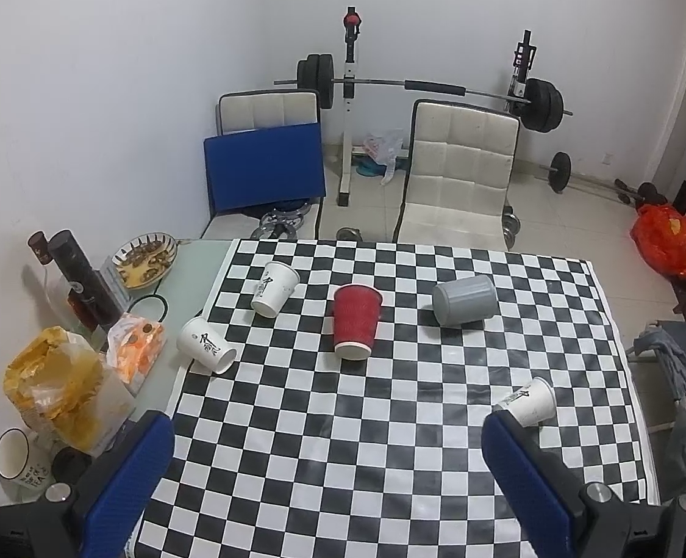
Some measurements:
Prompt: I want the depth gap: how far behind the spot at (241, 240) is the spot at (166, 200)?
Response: 0.6 ft.

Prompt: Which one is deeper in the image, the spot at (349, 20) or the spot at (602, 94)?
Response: The spot at (602, 94).

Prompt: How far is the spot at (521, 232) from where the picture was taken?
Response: 6.7 ft.

